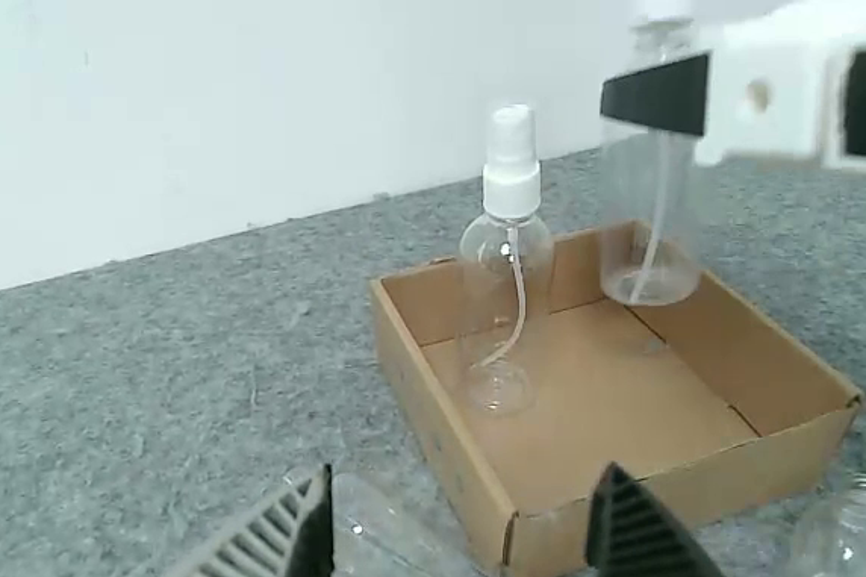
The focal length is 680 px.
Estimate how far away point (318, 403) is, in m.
0.309
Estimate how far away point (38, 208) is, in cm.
41.3
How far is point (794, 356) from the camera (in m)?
0.265
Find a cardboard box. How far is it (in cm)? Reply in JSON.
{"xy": [444, 417], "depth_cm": 24.4}
